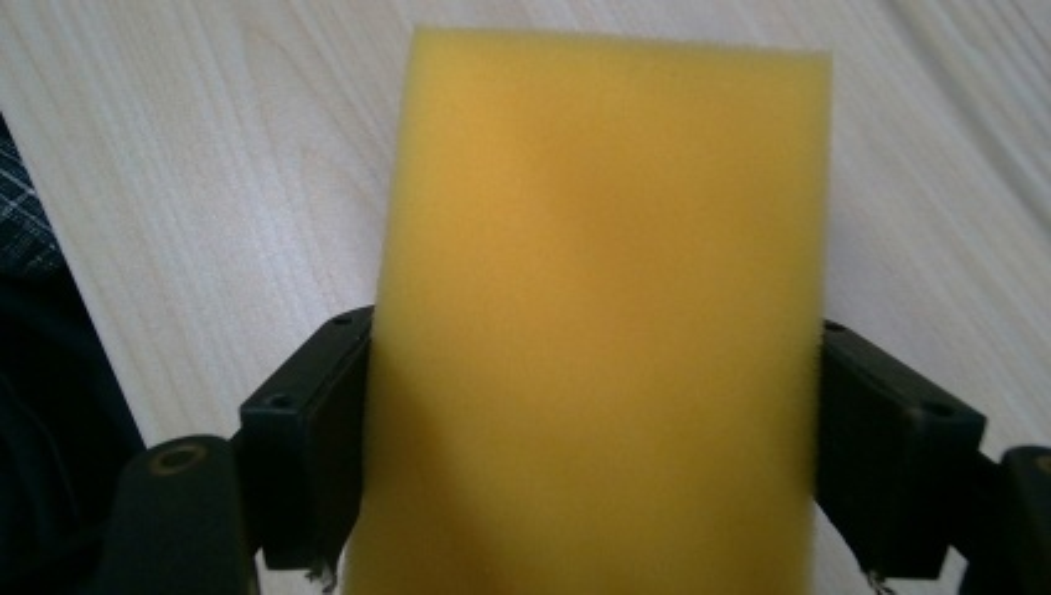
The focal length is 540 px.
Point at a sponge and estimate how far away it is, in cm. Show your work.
Position in the image: (596, 323)
Opposite edges: (377, 310), (818, 330)
Size in pixels = √((818 − 377)² + (330 − 310)²) = 441 px
True size ≈ 6.8 cm
Depth = focal length × true size / size in pixels = 540 × 6.8 / 441 = 8.3 cm
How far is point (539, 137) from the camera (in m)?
0.08
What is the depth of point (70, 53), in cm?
14.8
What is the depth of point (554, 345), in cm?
8.0
